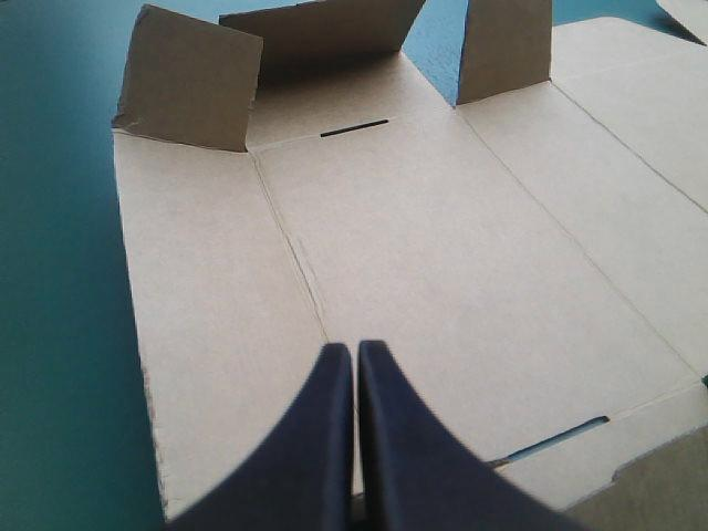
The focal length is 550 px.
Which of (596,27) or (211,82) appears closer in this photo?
(211,82)

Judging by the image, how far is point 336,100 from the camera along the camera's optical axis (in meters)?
0.483

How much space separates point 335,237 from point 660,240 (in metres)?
0.217

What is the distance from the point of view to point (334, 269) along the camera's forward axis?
35.1cm

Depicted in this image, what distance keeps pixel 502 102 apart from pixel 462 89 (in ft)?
0.136

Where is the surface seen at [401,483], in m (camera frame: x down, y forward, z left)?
(0.030, 0.067, -0.006)

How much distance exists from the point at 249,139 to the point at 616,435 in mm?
325

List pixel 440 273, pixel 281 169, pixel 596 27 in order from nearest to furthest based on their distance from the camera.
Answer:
1. pixel 440 273
2. pixel 281 169
3. pixel 596 27

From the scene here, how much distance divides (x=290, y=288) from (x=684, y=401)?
22.5 centimetres

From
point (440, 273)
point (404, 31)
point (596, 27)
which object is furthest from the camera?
point (596, 27)

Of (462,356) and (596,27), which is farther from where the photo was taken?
(596,27)

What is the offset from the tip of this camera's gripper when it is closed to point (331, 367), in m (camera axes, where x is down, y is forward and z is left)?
(-0.007, -0.018, 0.005)

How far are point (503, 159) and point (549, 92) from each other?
0.363 feet

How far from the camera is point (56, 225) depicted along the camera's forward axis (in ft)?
1.237

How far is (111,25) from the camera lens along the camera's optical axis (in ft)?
1.882

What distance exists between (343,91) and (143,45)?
18.4cm

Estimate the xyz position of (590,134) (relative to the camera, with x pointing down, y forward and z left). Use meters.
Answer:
(-0.085, 0.449, -0.195)

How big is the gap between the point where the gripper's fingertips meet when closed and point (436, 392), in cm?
18.6

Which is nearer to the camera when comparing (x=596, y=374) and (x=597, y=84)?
(x=596, y=374)

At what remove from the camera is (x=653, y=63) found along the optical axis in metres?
0.526

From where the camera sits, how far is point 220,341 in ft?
1.025

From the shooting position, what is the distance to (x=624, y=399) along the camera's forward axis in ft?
0.956

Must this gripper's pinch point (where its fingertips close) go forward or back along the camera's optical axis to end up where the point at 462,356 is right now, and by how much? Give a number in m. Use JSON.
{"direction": "forward", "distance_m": 0.188}

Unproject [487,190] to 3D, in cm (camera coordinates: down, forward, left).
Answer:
(-3.5, 40.2, -10.1)

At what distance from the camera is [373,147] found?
1.433 ft

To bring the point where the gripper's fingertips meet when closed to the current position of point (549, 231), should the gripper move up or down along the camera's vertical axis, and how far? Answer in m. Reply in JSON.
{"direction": "up", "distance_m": 0.036}

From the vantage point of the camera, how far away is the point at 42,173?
0.414 m
